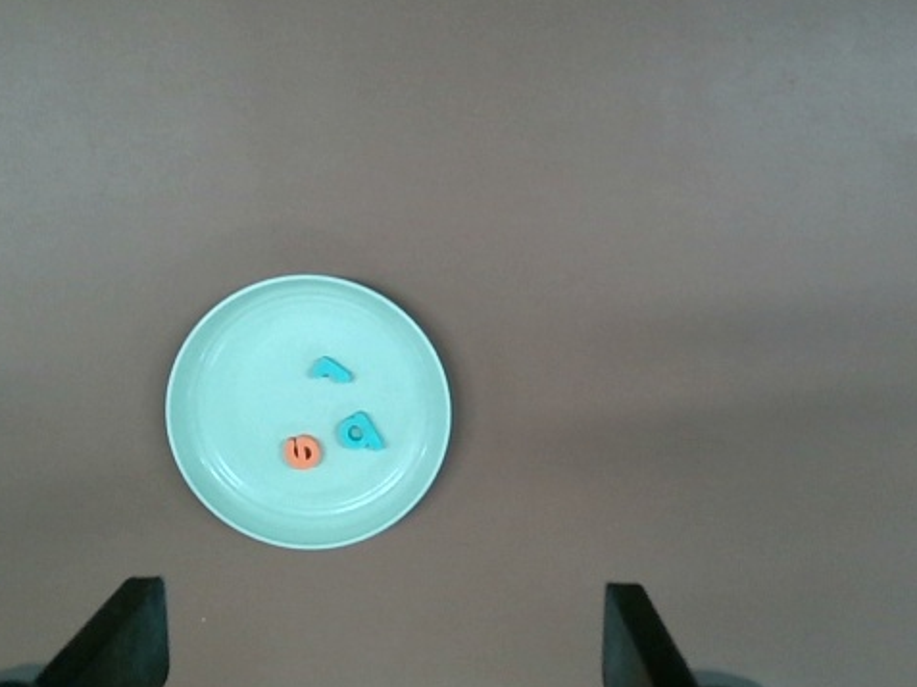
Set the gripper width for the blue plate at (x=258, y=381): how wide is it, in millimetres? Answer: 200 millimetres
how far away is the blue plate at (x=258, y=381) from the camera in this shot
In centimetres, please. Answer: 53.9 centimetres
